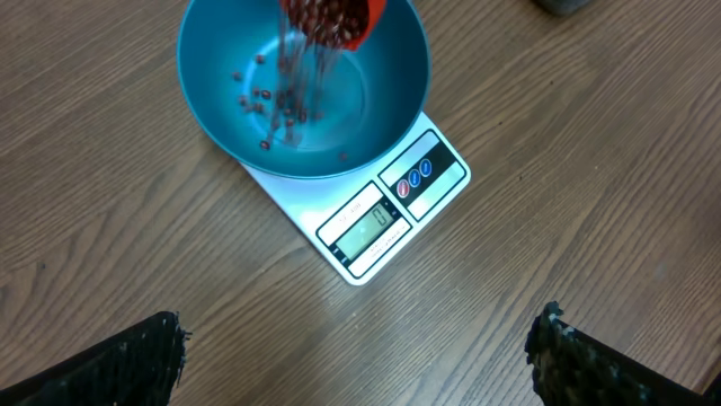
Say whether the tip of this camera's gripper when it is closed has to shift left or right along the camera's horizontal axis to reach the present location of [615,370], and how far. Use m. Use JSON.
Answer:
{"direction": "right", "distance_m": 0.048}

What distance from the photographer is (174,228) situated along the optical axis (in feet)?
1.02

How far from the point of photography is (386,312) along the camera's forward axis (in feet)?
1.06

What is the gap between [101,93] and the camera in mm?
319

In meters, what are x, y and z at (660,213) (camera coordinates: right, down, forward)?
(0.310, 0.010, 0.376)

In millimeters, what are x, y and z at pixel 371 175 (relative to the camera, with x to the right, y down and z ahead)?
(8, -24, 317)

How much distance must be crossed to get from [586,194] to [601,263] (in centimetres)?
6.9

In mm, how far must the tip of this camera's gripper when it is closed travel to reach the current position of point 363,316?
234

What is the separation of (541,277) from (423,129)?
181mm

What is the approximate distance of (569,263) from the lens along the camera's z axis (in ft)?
1.16

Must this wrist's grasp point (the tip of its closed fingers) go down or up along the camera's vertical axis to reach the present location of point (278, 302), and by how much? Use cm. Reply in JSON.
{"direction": "down", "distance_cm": 5.1}

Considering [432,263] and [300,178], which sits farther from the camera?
[432,263]

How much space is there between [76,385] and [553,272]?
373mm

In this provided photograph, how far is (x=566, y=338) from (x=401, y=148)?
0.839ft

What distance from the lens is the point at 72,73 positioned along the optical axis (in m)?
0.32

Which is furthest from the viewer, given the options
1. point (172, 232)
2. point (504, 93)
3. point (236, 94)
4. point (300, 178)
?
point (504, 93)

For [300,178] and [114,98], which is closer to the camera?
[300,178]

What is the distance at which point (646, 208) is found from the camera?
374mm

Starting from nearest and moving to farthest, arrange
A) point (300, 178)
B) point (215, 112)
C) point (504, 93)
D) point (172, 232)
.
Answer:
point (300, 178) < point (215, 112) < point (172, 232) < point (504, 93)

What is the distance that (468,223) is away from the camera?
1.135 feet

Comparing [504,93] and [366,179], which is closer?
[366,179]

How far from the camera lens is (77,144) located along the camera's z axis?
310 millimetres

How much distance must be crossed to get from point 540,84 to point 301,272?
30.7 centimetres

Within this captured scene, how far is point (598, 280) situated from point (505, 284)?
99 mm

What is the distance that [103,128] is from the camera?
0.32m

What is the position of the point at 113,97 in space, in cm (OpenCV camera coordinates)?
(-22.0, -9.4, 32.0)

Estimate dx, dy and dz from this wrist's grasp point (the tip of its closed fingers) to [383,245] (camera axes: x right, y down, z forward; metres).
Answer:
(0.020, 0.002, 0.221)
